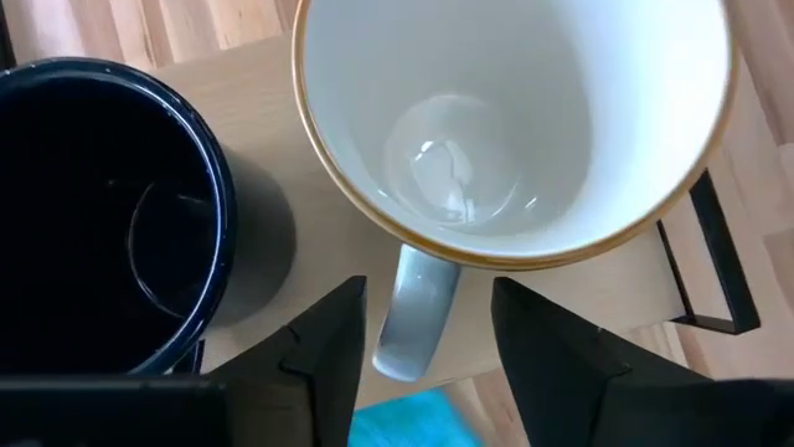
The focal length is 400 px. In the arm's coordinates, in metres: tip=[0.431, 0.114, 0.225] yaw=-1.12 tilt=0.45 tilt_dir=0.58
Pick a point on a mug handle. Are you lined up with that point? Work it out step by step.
Mug handle: at (412, 312)
Going straight down, the gripper lands at: (436, 296)
Error right in the image ~ -0.006 m
Error up in the image ~ -0.004 m
Image right, in the arm's axes = (cos(yaw), sin(yaw)) = (cos(-1.12), sin(-1.12)) = (0.436, -0.900)
Image up, in the arm's axes = (-sin(yaw), cos(yaw)) = (0.900, 0.436)
Move = error right * image right + error up * image up = -0.006 * (0.436, -0.900) + (-0.004) * (0.900, 0.436) = (-0.006, 0.004) m
New position = tip + move = (0.431, 0.114) + (-0.006, 0.004) = (0.425, 0.118) m
Distance to move = sqrt((-0.006)**2 + 0.004**2) = 0.007 m
Lined up (within 0.02 m)? 0.007 < 0.02, so yes
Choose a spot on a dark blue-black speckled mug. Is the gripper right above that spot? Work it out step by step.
Dark blue-black speckled mug: at (93, 211)
Going straight down, the gripper lands at: (436, 296)
Error right in the image ~ -0.150 m
Error up in the image ~ 0.032 m
Image right, in the arm's axes = (cos(yaw), sin(yaw)) = (cos(-1.12), sin(-1.12)) = (0.436, -0.900)
Image up, in the arm's axes = (-sin(yaw), cos(yaw)) = (0.900, 0.436)
Move = error right * image right + error up * image up = -0.150 * (0.436, -0.900) + 0.032 * (0.900, 0.436) = (-0.037, 0.149) m
New position = tip + move = (0.431, 0.114) + (-0.037, 0.149) = (0.394, 0.263) m
Distance to move = sqrt((-0.037)**2 + 0.149**2) = 0.154 m
Lined up (within 0.02 m)? 0.154 >= 0.02, so no
